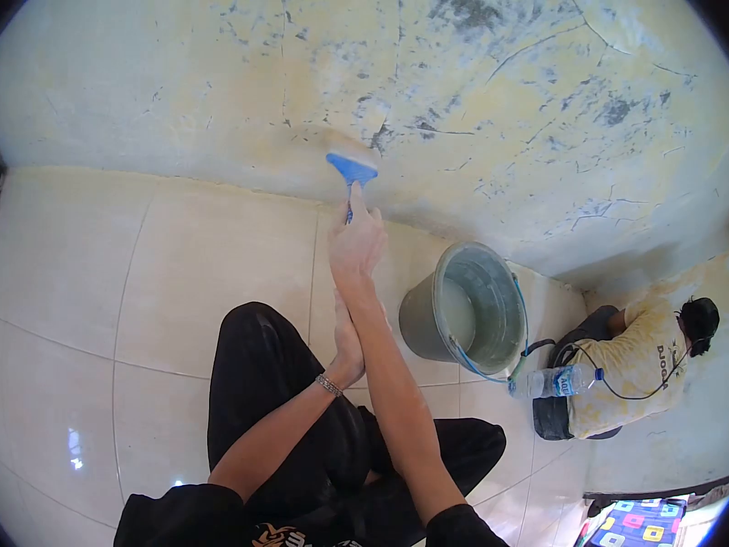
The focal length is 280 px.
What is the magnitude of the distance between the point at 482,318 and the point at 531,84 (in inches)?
21.23

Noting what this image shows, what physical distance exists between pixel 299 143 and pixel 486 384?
2.530 feet

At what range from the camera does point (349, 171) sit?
0.405m

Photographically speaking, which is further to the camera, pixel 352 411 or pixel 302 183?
pixel 302 183

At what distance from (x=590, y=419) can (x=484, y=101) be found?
0.948 metres

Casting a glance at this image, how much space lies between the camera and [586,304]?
3.861 feet

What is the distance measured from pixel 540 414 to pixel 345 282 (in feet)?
2.854

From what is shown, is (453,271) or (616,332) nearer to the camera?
(453,271)

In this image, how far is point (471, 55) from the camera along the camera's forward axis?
0.279m

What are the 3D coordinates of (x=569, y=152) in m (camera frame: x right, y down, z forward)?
(0.418, -0.246, 0.416)

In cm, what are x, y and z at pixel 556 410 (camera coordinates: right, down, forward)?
(64.3, 45.0, 68.9)

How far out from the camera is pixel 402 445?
283mm

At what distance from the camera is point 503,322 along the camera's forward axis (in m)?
0.603

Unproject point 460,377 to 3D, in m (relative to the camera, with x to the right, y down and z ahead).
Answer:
(0.259, 0.278, 0.687)

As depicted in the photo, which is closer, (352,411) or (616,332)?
(352,411)

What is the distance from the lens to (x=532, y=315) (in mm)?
955

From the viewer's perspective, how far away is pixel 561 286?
43.02 inches

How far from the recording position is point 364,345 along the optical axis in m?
0.337

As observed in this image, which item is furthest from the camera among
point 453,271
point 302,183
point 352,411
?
point 453,271

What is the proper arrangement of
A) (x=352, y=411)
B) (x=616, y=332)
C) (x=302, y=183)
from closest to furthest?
(x=352, y=411), (x=302, y=183), (x=616, y=332)

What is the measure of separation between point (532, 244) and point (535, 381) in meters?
0.429

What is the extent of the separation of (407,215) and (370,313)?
15.97 inches

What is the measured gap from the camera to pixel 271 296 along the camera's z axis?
1.705ft
